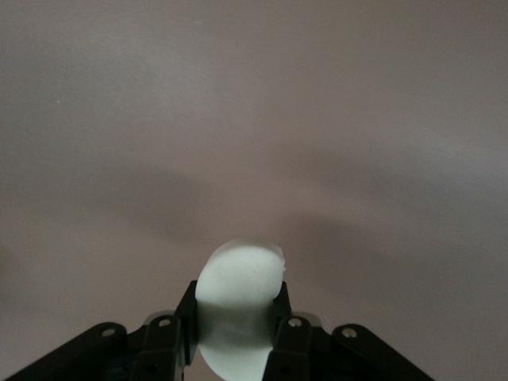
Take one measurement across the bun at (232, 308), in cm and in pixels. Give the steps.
True span ≈ 3.3 cm
Edge pixels: (197, 302), (268, 315)
Span in pixels = sqrt((268 - 197)^2 + (315 - 302)^2) = 72 px
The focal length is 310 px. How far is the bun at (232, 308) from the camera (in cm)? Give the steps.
Depth = focal length * true span / span in pixels = 310 * 3.3 / 72 = 14.2 cm
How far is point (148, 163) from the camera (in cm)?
27.1
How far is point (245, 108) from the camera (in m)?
0.254
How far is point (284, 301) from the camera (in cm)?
13.8
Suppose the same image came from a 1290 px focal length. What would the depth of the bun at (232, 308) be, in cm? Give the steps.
Depth = focal length * true span / span in pixels = 1290 * 3.3 / 72 = 59.1 cm
